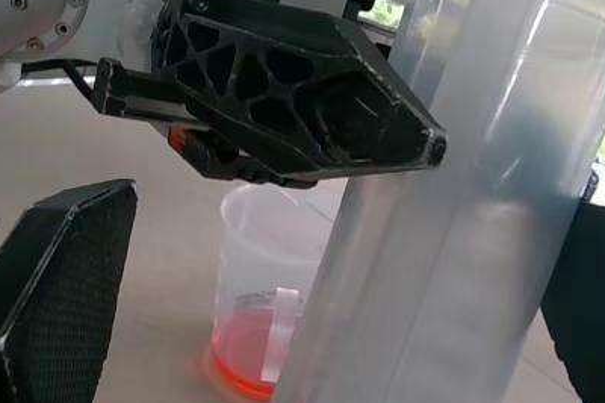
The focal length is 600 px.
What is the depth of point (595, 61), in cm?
8.5
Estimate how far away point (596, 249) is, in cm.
8.5
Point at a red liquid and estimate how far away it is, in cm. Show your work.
Pixel: (239, 341)
Opposite edges: (242, 309), (242, 391)
Size in the image = 391 - 309 = 82 px
True size ~ 3.9 cm
Distance from the camera = focal length * true size / size in the image = 600 * 3.9 / 82 = 28.5 cm
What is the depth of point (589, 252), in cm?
8.7
